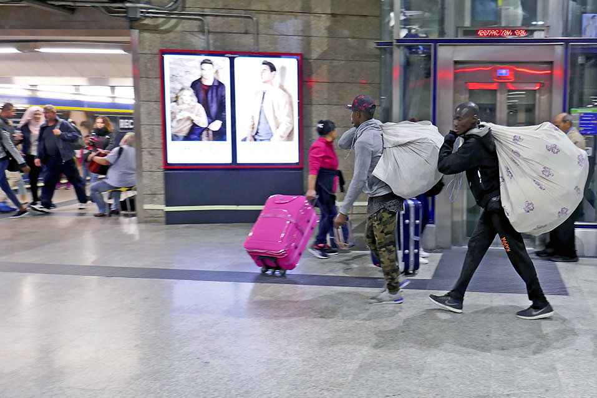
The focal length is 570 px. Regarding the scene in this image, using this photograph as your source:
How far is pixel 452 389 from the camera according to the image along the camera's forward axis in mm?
3080

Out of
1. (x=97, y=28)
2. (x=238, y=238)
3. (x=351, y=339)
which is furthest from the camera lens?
(x=97, y=28)

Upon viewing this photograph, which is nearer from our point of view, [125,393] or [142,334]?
[125,393]

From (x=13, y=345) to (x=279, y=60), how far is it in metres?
5.98

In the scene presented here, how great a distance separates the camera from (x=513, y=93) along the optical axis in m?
6.72

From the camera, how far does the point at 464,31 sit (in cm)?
666

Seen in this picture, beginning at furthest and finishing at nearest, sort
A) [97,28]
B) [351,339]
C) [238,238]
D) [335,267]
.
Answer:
[97,28]
[238,238]
[335,267]
[351,339]

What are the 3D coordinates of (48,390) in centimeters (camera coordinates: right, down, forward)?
(-138, 106, 316)

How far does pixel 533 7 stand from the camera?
6527mm

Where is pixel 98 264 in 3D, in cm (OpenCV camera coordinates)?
(-221, 72, 631)

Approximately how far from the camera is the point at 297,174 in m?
8.94

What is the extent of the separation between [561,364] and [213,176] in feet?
20.6

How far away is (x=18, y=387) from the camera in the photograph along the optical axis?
10.5 feet

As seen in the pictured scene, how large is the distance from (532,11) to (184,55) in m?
4.82

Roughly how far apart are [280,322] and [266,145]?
16.1 feet

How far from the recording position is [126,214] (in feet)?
33.1

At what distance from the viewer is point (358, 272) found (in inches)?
230

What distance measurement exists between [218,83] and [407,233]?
14.4 feet

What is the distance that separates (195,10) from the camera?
8695 millimetres

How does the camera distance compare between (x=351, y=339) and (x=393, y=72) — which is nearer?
(x=351, y=339)

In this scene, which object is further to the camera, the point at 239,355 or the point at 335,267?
the point at 335,267

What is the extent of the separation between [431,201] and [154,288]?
340 centimetres

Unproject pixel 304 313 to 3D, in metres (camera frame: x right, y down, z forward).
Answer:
(0.04, 0.90, 4.49)
